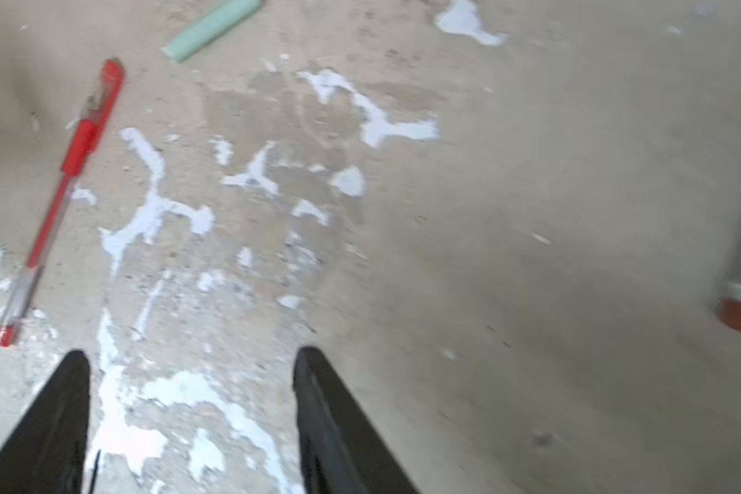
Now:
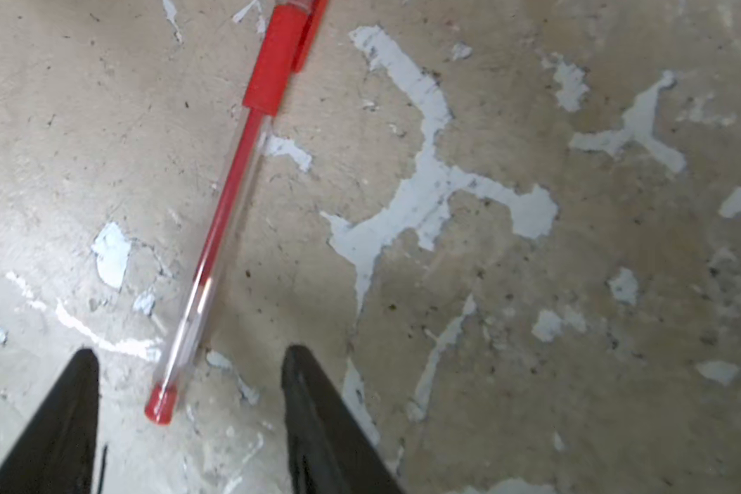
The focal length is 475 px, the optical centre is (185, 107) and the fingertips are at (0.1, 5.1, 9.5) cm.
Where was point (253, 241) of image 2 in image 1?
[62, 246]
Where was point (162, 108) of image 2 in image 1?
[26, 177]
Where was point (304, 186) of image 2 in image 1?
[91, 213]
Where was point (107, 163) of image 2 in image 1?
out of view
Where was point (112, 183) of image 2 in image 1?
out of view
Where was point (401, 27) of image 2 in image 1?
[145, 126]
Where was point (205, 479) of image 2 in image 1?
[25, 384]
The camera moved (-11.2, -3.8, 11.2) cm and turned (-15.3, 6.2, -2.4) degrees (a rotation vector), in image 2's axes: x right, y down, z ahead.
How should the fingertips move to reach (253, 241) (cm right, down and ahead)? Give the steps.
Match in image 1: (62, 246)
Lens distortion: small
With the camera's turn undone = (62, 246) rotated by (15.3, -6.2, 2.4) degrees = (8, 111)
Parallax in x = 8 − 253 = -245 px
Pixels from centre = 8 − 185 = -177 px
Depth = (focal length × move right − pixels from centre × move ahead) / parallax = (475 × (-11.2) − (-177) × 11.2) / (-245) = (-5320 − (-1982.4)) / (-245) = -3337.6 / (-245) = 13.6 cm
Right of the camera ≈ 2.0 cm
Down from the camera ≈ 3.6 cm
Offset = (right, down, depth) − fingertips = (2.0, 3.6, 13.6) − (0.1, 5.1, 9.5) = (1.9, -1.5, 4.1) cm
Between the fingers? no
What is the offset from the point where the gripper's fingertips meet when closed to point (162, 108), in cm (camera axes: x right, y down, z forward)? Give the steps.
Match in image 1: (26, 177)
Lens distortion: small
With the camera's turn undone = (26, 177) rotated by (15.3, -6.2, 2.4) degrees = (-34, 41)
Parallax in x = -34 − 162 = -196 px
Pixels from centre = -34 − 185 = -219 px
Depth = (focal length × move right − pixels from centre × move ahead) / parallax = (475 × (-11.2) − (-219) × 11.2) / (-196) = (-5320 − (-2452.8)) / (-196) = -2867.2 / (-196) = 14.6 cm
Right of the camera = (x − centre x) × depth / focal length = (162 − 185) × 14.6 / 475 = -0.7 cm
Down from the camera = (y − centre y) × depth / focal length = (108 − 107) × 14.6 / 475 = 0.0 cm
Offset = (right, down, depth) − fingertips = (-0.7, 0.0, 14.6) − (0.1, 5.1, 9.5) = (-0.8, -5.1, 5.1) cm
Between the fingers? no
